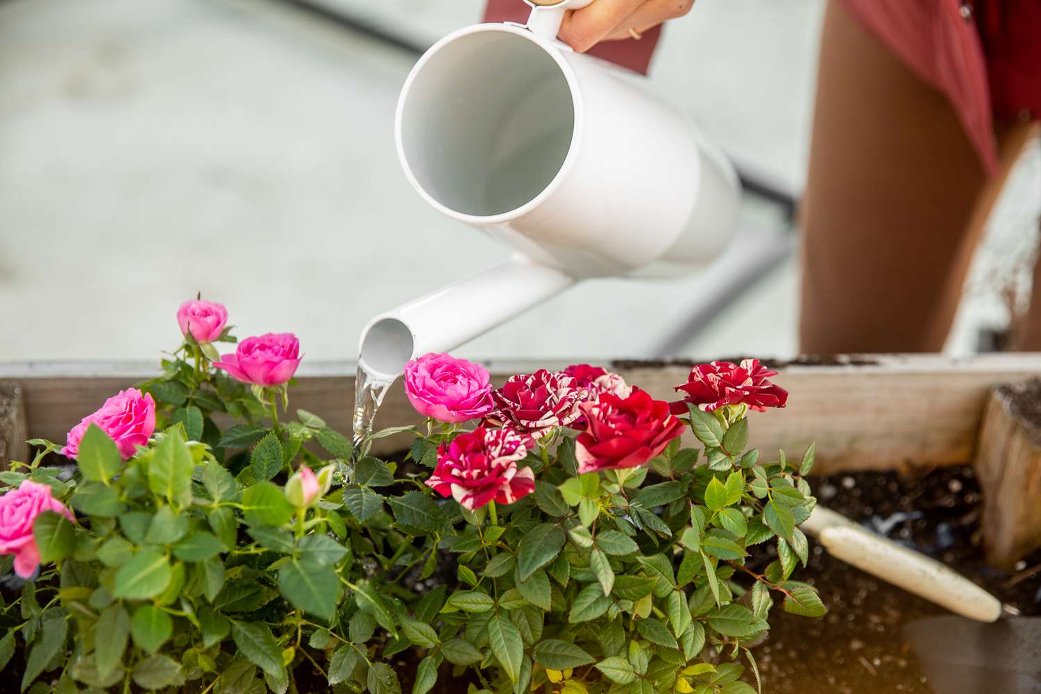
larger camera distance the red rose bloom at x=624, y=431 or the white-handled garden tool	the white-handled garden tool
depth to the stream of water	725 mm
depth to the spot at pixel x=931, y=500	947 mm
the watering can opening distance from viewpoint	766 mm
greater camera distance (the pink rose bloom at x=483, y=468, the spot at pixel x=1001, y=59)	the spot at pixel x=1001, y=59
